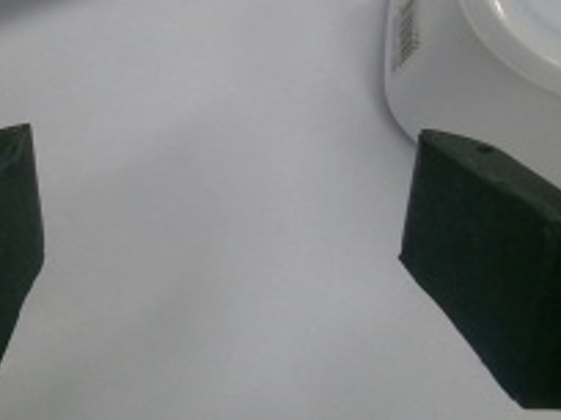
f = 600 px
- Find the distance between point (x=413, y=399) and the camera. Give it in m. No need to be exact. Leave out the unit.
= 0.19
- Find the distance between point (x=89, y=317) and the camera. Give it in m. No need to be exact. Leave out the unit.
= 0.16
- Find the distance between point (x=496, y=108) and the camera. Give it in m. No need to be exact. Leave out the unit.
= 0.19
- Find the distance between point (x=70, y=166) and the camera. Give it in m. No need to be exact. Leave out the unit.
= 0.18
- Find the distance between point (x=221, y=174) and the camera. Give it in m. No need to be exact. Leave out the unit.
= 0.19
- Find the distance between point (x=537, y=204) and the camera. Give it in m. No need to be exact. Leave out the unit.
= 0.08
